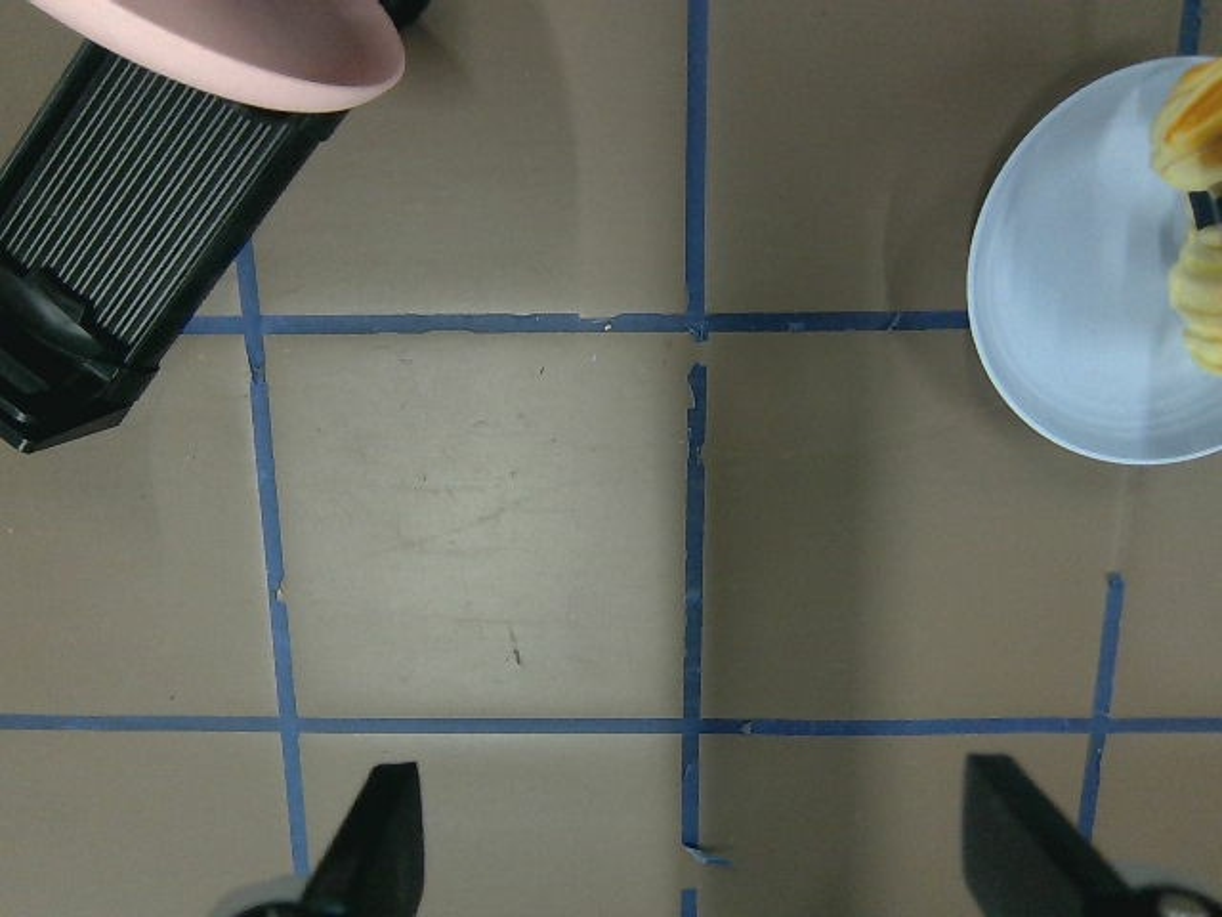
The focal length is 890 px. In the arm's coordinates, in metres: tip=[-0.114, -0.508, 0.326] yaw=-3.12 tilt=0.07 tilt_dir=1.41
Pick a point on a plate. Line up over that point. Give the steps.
Plate: pixel (1079, 228)
Going straight down, the gripper lands at: (649, 457)
Error right in the picture ≈ 0.223 m
Error up in the picture ≈ 0.118 m
Picture right, in the arm's axes = (cos(yaw), sin(yaw)) = (cos(-3.12), sin(-3.12)) = (-1.000, -0.022)
Picture up, in the arm's axes = (-sin(yaw), cos(yaw)) = (0.022, -1.000)
Move = error right * picture right + error up * picture up = 0.223 * (-1.000, -0.022) + 0.118 * (0.022, -1.000) = (-0.220, -0.123) m
New position = tip + move = (-0.114, -0.508) + (-0.220, -0.123) = (-0.334, -0.631) m
Length of the move = sqrt((-0.220)^2 + (-0.123)^2) = 0.252 m
Already lined up (within 0.02 m)? 0.252 >= 0.02, so no
